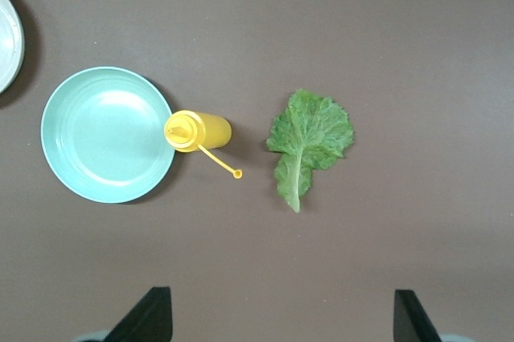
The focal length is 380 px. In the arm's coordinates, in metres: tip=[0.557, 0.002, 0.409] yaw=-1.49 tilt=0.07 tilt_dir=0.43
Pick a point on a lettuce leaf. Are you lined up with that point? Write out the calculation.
Lettuce leaf: at (312, 133)
Where the gripper would land: (307, 186)
Gap right in the picture ≈ 0.007 m
Gap up in the picture ≈ 0.078 m
Picture right, in the arm's axes = (cos(yaw), sin(yaw)) = (cos(-1.49), sin(-1.49)) = (0.081, -0.997)
Picture up, in the arm's axes = (-sin(yaw), cos(yaw)) = (0.997, 0.081)
Move = gap right × picture right + gap up × picture up = 0.007 × (0.081, -0.997) + 0.078 × (0.997, 0.081) = (0.078, -0.001) m
Goal = tip + move = (0.557, 0.002) + (0.078, -0.001) = (0.635, 0.001) m
Length of the move = √(0.078² + (-0.001)²) = 0.078 m
Lined up (within 0.02 m)? 0.078 ≥ 0.02, so no
